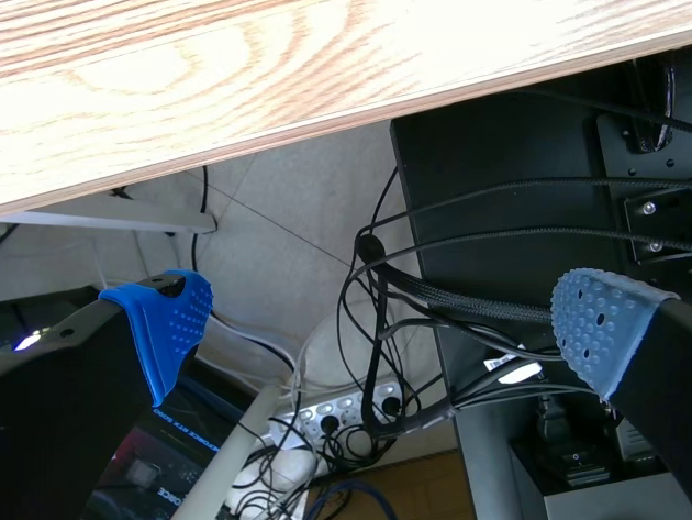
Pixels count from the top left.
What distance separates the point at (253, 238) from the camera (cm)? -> 91.0
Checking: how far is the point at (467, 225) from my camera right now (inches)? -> 14.4
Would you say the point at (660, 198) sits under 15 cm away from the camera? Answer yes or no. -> no
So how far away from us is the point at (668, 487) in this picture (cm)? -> 29.1
